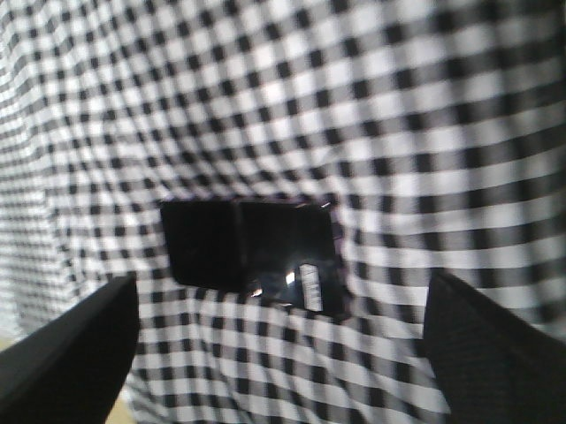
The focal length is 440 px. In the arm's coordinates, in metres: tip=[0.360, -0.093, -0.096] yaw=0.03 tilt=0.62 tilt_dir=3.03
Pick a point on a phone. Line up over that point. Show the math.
Phone: at (252, 252)
Where the gripper would land: (424, 206)
Error right in the image ≈ -0.119 m
Error up in the image ≈ -0.061 m
Image right, in the arm's axes = (cos(yaw), sin(yaw)) = (cos(0.03), sin(0.03)) = (1.000, 0.030)
Image up, in the arm's axes = (-sin(yaw), cos(yaw)) = (-0.030, 1.000)
Move = error right × image right + error up × image up = -0.119 × (1.000, 0.030) + (-0.061) × (-0.030, 1.000) = (-0.117, -0.065) m
Target = tip + move = (0.360, -0.093) + (-0.117, -0.065) = (0.243, -0.158) m
Distance to move = √((-0.117)² + (-0.065)²) = 0.134 m
Lined up to begin with (within 0.02 m)? 0.134 ≥ 0.02, so no
